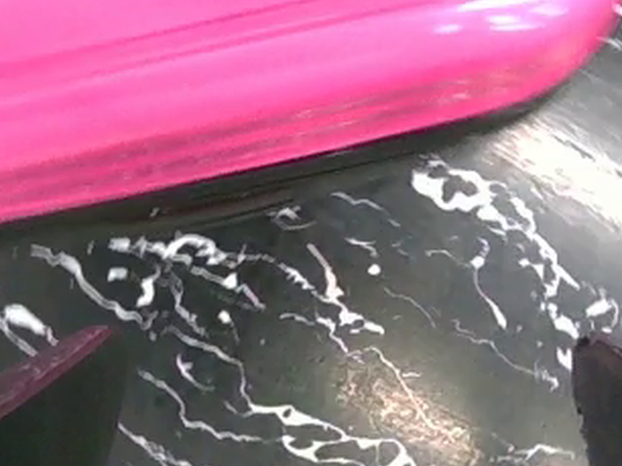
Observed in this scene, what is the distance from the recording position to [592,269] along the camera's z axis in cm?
42.9

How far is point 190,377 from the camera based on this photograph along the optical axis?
0.465m

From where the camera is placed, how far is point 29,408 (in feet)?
0.353

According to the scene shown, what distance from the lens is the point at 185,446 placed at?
468 mm

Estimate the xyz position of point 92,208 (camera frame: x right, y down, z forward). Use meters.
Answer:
(-0.126, -0.014, 0.465)

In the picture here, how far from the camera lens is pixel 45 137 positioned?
22.1 cm

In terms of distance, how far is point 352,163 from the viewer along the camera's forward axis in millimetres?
444

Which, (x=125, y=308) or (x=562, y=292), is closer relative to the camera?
(x=562, y=292)

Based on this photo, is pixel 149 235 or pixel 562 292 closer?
pixel 562 292

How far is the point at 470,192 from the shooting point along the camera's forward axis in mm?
436

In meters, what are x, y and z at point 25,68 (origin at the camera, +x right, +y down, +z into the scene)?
(-0.078, -0.045, 0.221)

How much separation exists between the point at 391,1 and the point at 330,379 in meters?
0.287

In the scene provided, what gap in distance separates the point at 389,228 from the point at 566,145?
0.107 metres

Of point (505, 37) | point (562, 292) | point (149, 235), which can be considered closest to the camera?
point (505, 37)

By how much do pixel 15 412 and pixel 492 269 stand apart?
361mm

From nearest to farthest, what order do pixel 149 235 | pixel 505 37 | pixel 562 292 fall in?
pixel 505 37, pixel 562 292, pixel 149 235

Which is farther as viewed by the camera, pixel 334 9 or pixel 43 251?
pixel 43 251

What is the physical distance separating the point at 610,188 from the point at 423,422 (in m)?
0.167

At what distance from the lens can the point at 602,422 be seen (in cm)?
13.2

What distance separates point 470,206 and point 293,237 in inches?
3.96

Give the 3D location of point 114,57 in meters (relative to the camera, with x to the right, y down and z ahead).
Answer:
(-0.053, -0.047, 0.217)

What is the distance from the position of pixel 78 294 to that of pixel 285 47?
0.994 feet

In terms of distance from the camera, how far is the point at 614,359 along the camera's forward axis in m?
0.124
